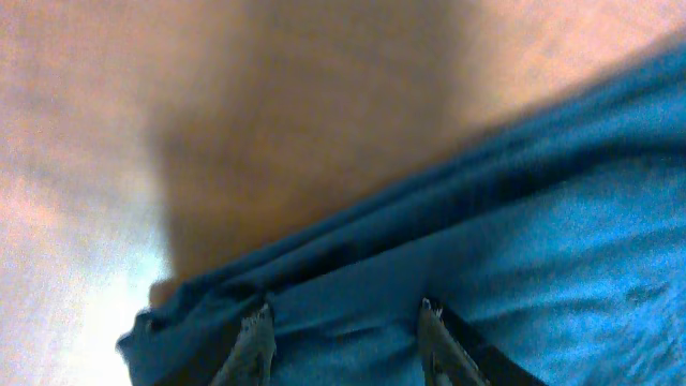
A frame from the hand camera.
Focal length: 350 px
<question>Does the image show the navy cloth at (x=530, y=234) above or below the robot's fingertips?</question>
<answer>Above.</answer>
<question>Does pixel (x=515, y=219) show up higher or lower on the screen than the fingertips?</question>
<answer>Higher.</answer>
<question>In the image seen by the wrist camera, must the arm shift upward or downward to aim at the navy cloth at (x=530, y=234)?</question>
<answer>Up.</answer>
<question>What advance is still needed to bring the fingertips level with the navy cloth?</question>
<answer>About 2.2 centimetres.</answer>
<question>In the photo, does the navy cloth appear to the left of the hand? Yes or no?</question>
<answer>No.</answer>
